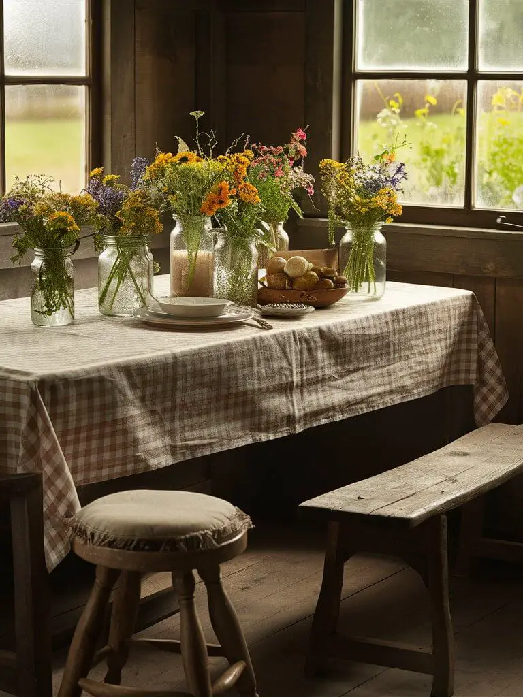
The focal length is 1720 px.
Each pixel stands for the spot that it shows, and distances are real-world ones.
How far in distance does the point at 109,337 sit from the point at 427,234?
87.7 inches

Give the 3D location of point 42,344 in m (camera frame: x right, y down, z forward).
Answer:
(-0.56, -0.01, 4.39)

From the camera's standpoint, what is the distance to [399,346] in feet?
18.1

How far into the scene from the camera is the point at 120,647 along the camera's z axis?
160 inches

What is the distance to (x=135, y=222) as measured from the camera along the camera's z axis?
4.85 m

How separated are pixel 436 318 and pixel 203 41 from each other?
1.85 m

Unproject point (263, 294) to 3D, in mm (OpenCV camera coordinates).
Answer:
(5, -169, 5388)

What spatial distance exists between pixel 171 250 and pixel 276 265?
38cm

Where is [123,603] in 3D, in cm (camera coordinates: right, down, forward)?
(-32, 59, 400)

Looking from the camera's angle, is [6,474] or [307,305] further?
[307,305]

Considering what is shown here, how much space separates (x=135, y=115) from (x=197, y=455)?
2.53 m

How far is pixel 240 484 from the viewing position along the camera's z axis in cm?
675

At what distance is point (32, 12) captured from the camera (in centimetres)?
611

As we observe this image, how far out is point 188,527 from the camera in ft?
11.5

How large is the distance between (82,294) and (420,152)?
1.63 metres

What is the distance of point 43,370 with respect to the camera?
3921 mm

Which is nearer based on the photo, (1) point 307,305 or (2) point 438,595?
(2) point 438,595

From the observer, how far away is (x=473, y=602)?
5400 mm

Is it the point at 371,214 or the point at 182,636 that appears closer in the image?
the point at 182,636

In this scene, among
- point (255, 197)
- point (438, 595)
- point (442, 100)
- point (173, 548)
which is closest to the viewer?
point (173, 548)

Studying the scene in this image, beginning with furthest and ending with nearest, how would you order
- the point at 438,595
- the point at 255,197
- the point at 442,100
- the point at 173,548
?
the point at 442,100
the point at 255,197
the point at 438,595
the point at 173,548

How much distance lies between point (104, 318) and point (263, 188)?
85 cm

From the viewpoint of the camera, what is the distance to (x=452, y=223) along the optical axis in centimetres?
656
